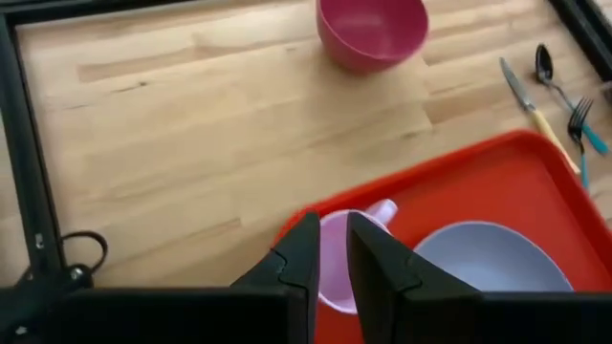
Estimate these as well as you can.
Horizontally in the photo, is the path from the lavender plate @ <474, 248> to the pink cup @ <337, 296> to the right or to the left?
A. right
B. left
Answer:
B
The lavender plate @ <474, 248> doesn't move. Which way, right or left, does the dark pink bowl @ <373, 30> need to travel in the image to reach it?
A. right
B. left
Answer:
A
The pink cup stays put; to reach it, must the dark pink bowl @ <373, 30> move farther from the camera or closer to it?
A. closer
B. farther
Answer:
A
